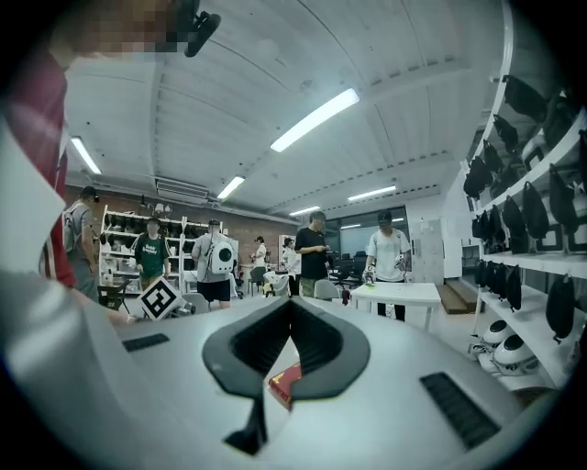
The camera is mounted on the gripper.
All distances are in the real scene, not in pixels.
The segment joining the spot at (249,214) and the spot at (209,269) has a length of 323 cm.
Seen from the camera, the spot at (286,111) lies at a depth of 145 cm.
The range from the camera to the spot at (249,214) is 466 cm.
